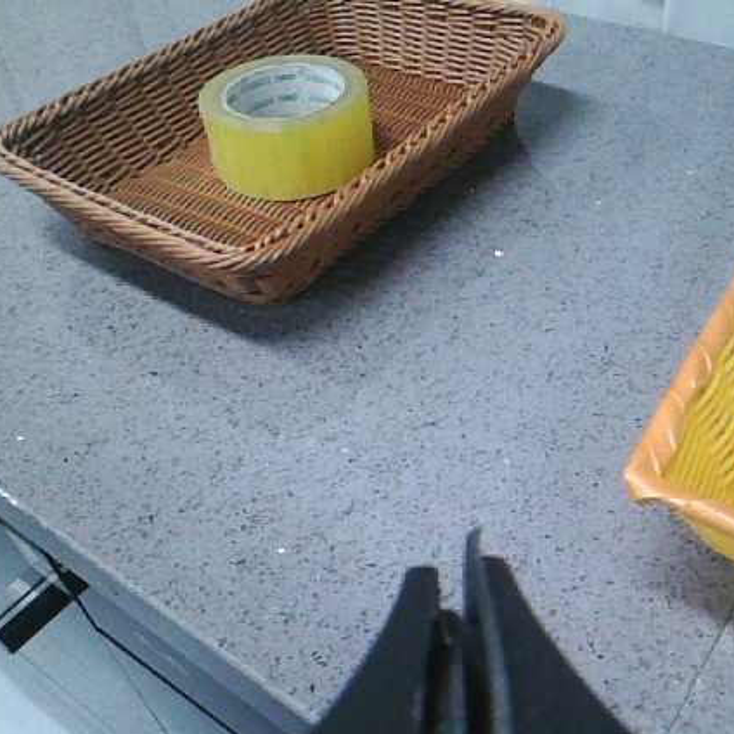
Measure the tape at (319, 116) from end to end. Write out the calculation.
True span ≈ 10.4 cm
Opposite edges: (208, 138), (369, 115)
Span in the image = √((369 − 208)² + (138 − 115)²) = 163 px
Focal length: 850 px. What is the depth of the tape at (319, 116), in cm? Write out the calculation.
Distance from the camera = focal length × true span / span in the image = 850 × 10.4 / 163 = 54.2 cm
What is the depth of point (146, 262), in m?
0.545
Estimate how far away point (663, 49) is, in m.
0.719
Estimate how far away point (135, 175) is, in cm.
59.8
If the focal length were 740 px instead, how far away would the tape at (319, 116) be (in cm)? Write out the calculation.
Distance from the camera = focal length × true span / span in the image = 740 × 10.4 / 163 = 47.2 cm
